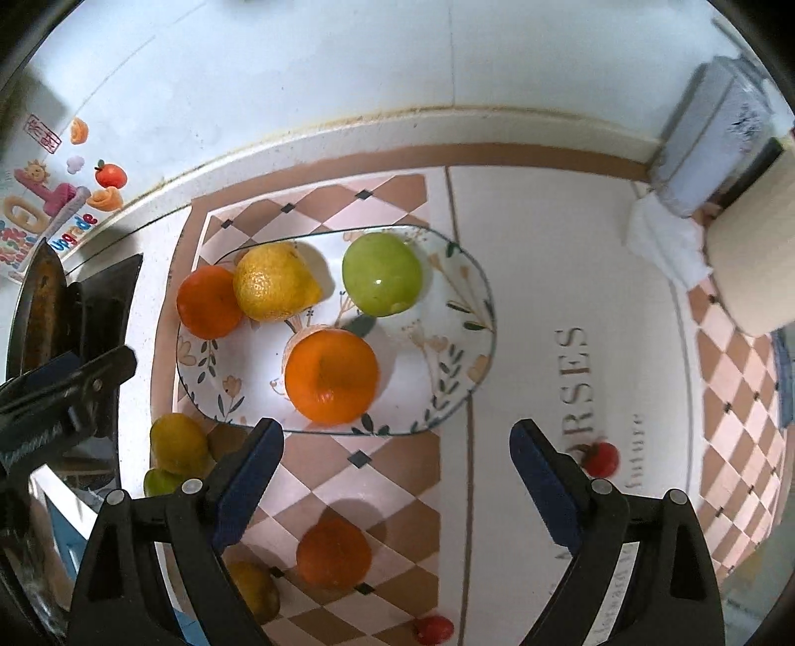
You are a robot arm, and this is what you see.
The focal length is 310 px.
Q: Camera-frame coordinates of the lemon (x right, y down, z forward), in mm?
A: -86, -39, 202
Q: In the camera's frame, with x right, y down, z forward, what is the (x, y, z) position of the green apple in mm?
A: -9, -41, 196
